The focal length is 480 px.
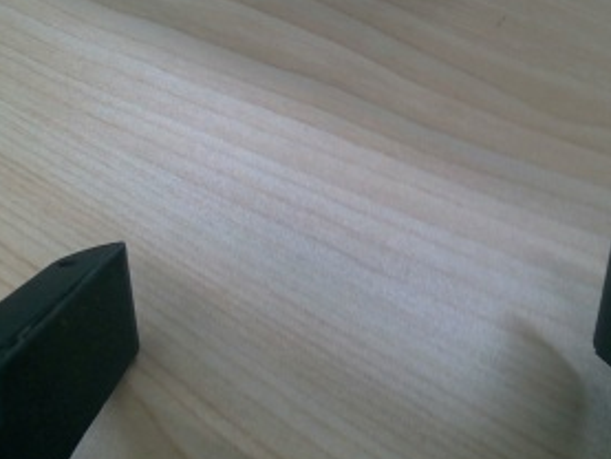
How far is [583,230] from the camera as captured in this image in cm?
13.9

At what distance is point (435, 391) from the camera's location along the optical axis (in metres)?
0.116

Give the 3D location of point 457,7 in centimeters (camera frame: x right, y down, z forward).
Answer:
(5.9, -8.5, 18.1)

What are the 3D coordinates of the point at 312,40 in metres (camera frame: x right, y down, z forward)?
(0.002, -0.066, 0.168)

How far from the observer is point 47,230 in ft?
0.423

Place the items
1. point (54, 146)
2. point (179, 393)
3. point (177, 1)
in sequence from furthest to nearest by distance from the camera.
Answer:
point (177, 1)
point (54, 146)
point (179, 393)

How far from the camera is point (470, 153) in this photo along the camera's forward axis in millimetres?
150

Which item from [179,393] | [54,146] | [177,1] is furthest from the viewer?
[177,1]

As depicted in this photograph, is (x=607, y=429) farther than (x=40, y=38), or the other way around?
(x=40, y=38)

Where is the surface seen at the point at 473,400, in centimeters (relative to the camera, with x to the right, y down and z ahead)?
(4.1, 4.1, 11.5)

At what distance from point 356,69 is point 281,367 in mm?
102

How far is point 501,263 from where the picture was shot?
0.435ft

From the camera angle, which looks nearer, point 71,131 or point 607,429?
point 607,429

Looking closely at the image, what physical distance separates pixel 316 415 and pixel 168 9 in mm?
145

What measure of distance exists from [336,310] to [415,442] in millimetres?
36

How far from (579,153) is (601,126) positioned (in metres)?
0.016

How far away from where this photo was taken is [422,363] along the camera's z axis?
119mm

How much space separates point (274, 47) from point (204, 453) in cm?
12.7

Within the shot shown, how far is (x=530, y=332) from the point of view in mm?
124

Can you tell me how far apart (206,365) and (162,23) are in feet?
0.393

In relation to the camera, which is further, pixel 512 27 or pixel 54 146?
pixel 512 27

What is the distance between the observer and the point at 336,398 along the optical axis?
114 millimetres

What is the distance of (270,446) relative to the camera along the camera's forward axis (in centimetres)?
10.8
